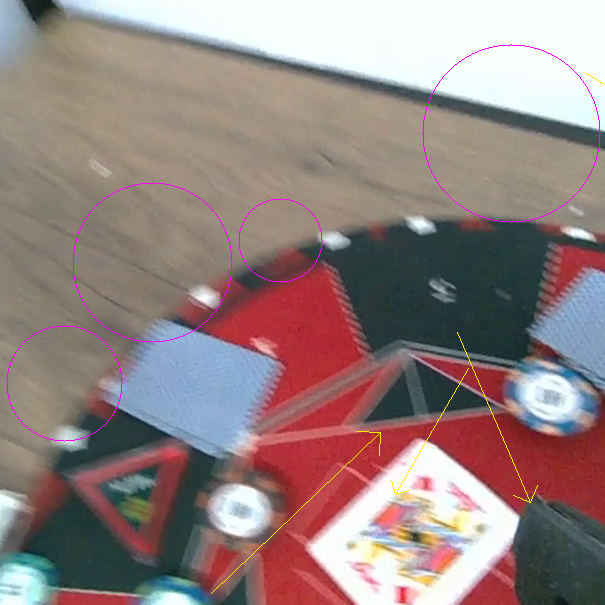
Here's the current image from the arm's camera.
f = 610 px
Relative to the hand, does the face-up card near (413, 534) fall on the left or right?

right

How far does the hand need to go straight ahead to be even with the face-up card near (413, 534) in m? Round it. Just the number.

0.16

